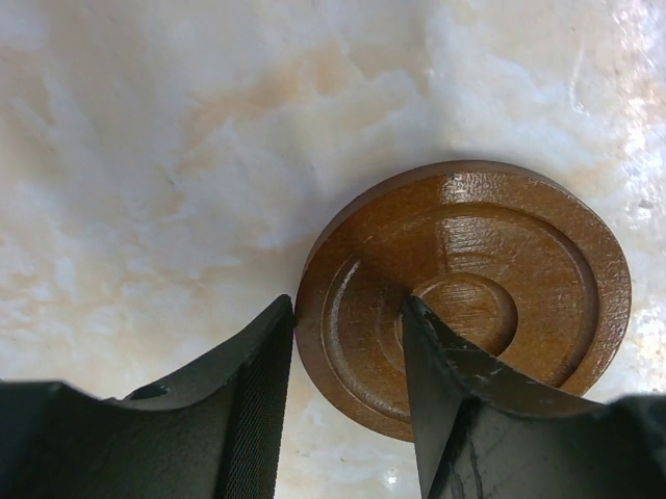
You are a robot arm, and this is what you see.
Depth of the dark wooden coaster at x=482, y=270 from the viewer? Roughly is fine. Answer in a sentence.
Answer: The dark wooden coaster at x=482, y=270 has a depth from the camera of 141 millimeters.
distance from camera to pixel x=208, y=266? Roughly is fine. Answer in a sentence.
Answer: Pixel x=208, y=266 sits 157 millimeters from the camera.
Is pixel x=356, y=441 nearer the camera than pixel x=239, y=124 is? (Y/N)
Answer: N.
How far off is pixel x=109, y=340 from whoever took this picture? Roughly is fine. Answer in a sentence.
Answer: From the viewpoint of this photo, pixel x=109, y=340 is 174 millimeters away.
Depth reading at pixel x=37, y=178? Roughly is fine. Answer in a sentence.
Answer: Along the camera's viewing axis, pixel x=37, y=178 is 146 millimeters out.
